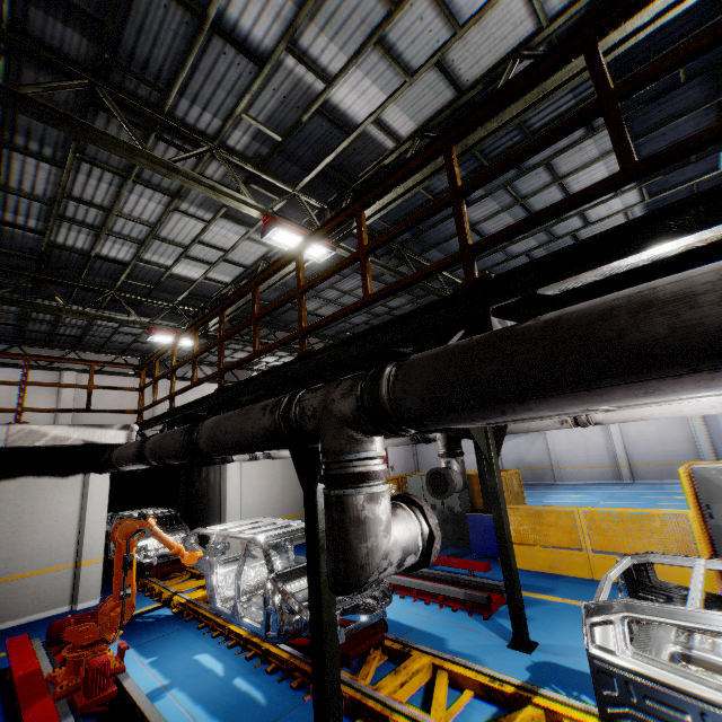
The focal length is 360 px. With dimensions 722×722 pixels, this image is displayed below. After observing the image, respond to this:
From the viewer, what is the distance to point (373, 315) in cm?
1625

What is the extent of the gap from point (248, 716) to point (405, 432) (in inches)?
195

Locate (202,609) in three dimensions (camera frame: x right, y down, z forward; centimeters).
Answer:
(-338, 531, 770)

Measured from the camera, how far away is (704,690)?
91.0 inches

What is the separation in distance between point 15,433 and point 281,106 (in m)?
7.55

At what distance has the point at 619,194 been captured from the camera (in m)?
9.50

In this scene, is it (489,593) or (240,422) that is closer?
(240,422)

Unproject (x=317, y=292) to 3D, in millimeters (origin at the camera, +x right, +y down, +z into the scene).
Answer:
(-1628, -2558, 13531)

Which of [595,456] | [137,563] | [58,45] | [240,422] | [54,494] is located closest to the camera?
[240,422]

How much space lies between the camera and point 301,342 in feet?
12.8

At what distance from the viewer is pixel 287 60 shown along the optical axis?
5.67 metres

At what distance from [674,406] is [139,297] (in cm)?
1437

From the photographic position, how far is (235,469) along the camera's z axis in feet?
41.9

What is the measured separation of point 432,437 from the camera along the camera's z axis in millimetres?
7441

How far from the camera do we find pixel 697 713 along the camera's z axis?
91.1 inches

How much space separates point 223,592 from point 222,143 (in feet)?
29.2

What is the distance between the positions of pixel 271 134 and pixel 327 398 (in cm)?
635

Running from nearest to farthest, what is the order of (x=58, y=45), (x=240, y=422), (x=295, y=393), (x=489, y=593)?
(x=295, y=393), (x=240, y=422), (x=58, y=45), (x=489, y=593)

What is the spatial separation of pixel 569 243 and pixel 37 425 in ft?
48.2

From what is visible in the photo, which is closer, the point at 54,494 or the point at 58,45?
the point at 58,45

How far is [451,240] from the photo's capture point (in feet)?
36.3

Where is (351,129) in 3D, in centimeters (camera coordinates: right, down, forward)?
(-19, -448, 697)

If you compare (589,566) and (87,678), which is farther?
(589,566)
